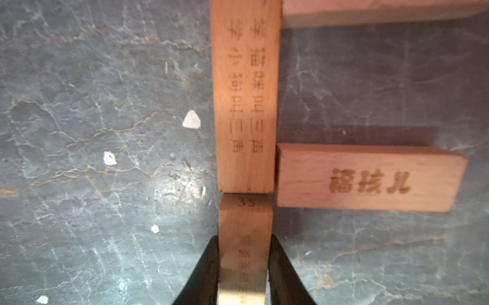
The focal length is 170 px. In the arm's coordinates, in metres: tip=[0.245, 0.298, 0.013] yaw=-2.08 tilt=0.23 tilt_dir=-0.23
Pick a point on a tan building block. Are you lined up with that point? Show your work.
Tan building block: at (244, 216)
Spot straight below the gripper: (243, 247)
Offset right in the picture ≈ 0.001 m
Offset up in the picture ≈ 0.025 m
Picture right, in the arm's axes = (cos(yaw), sin(yaw)) = (cos(-2.08), sin(-2.08)) = (-0.487, -0.873)
Picture up, in the arm's axes = (-sin(yaw), cos(yaw)) = (0.873, -0.487)
Move = offset right * picture right + offset up * picture up = 0.001 * (-0.487, -0.873) + 0.025 * (0.873, -0.487) = (0.021, -0.013) m
New position = tip + move = (0.245, 0.298) + (0.021, -0.013) = (0.266, 0.285) m
Distance to move = sqrt(0.021^2 + (-0.013)^2) = 0.025 m
Lined up (within 0.02 m)? 0.025 >= 0.02, so no
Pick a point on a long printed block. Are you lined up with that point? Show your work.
Long printed block: at (246, 92)
Spot straight below the gripper: (243, 247)
Offset right in the picture ≈ 0.001 m
Offset up in the picture ≈ 0.075 m
Picture right, in the arm's axes = (cos(yaw), sin(yaw)) = (cos(-2.08), sin(-2.08)) = (-0.487, -0.873)
Picture up, in the arm's axes = (-sin(yaw), cos(yaw)) = (0.873, -0.487)
Move = offset right * picture right + offset up * picture up = 0.001 * (-0.487, -0.873) + 0.075 * (0.873, -0.487) = (0.065, -0.037) m
New position = tip + move = (0.245, 0.298) + (0.065, -0.037) = (0.310, 0.261) m
Distance to move = sqrt(0.065^2 + (-0.037)^2) = 0.075 m
Lined up (within 0.02 m)? 0.075 >= 0.02, so no
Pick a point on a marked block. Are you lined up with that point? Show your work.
Marked block: at (367, 179)
Spot straight below the gripper: (243, 247)
Offset right in the picture ≈ 0.053 m
Offset up in the picture ≈ 0.043 m
Picture right, in the arm's axes = (cos(yaw), sin(yaw)) = (cos(-2.08), sin(-2.08)) = (-0.487, -0.873)
Picture up, in the arm's axes = (-sin(yaw), cos(yaw)) = (0.873, -0.487)
Move = offset right * picture right + offset up * picture up = 0.053 * (-0.487, -0.873) + 0.043 * (0.873, -0.487) = (0.012, -0.067) m
New position = tip + move = (0.245, 0.298) + (0.012, -0.067) = (0.257, 0.231) m
Distance to move = sqrt(0.012^2 + (-0.067)^2) = 0.068 m
Lined up (within 0.02 m)? 0.068 >= 0.02, so no
